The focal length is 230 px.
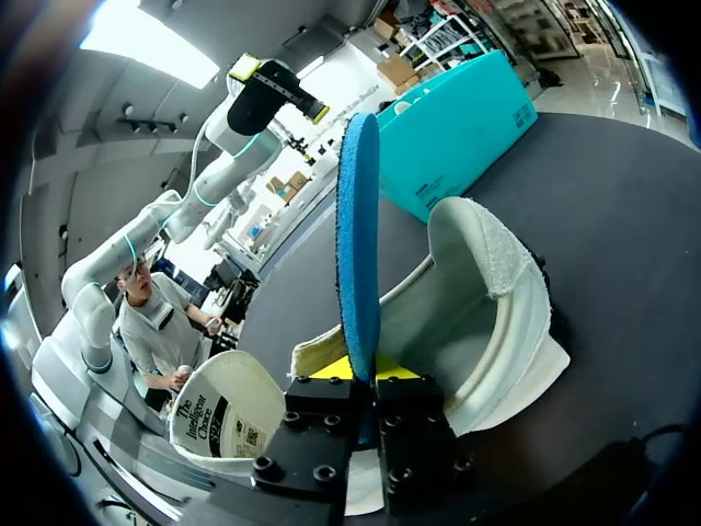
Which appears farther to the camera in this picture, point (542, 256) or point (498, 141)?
point (498, 141)

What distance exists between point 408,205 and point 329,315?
0.202 m

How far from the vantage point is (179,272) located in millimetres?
2140

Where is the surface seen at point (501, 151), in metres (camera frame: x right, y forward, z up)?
(0.202, 0.267, 0.176)

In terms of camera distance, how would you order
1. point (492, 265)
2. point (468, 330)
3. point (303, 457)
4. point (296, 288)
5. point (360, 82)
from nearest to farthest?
point (303, 457), point (492, 265), point (468, 330), point (296, 288), point (360, 82)

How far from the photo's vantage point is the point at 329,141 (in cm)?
343.2

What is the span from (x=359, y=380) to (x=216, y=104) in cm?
513.4

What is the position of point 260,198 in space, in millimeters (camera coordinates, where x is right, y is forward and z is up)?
(-2062, 4014, 1387)

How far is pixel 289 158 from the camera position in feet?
12.307

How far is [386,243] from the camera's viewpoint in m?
0.356

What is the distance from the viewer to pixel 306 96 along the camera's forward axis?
0.230m

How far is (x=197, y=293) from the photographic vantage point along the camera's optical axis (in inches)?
87.84

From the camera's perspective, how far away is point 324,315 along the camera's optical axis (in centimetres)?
35.8

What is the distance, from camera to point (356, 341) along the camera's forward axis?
87mm

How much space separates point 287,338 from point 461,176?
40.2 centimetres

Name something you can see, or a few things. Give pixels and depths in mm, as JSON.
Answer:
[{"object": "insole", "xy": [356, 241], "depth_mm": 83}]

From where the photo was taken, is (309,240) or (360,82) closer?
(309,240)

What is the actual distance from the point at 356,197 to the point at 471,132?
27.1cm
